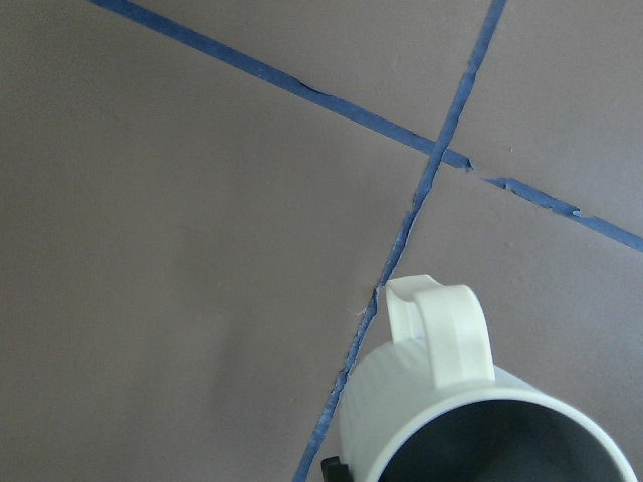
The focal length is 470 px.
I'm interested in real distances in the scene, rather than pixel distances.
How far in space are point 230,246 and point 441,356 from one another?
0.201 metres

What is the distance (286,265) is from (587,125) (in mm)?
247

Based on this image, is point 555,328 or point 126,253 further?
point 555,328

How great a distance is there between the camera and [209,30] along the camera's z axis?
296 millimetres

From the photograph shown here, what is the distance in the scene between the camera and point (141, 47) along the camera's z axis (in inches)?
11.47

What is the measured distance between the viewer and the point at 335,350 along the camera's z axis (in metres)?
0.342

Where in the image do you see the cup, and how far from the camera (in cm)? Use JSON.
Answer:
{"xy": [443, 403], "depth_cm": 13.9}

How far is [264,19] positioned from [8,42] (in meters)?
0.155

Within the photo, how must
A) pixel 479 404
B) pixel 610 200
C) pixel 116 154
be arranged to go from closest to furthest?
pixel 479 404 → pixel 116 154 → pixel 610 200

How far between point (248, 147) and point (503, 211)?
192 millimetres

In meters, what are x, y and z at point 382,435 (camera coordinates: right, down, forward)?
(0.018, 0.057, 0.140)

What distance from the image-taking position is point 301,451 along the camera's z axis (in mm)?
348

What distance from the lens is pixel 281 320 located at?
0.332 meters

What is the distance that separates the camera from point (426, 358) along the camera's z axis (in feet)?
0.524

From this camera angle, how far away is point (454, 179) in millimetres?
338

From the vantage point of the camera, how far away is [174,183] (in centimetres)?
30.7

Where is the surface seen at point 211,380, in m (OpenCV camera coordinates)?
(-0.078, 0.096, 0.330)

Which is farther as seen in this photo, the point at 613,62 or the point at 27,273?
the point at 613,62
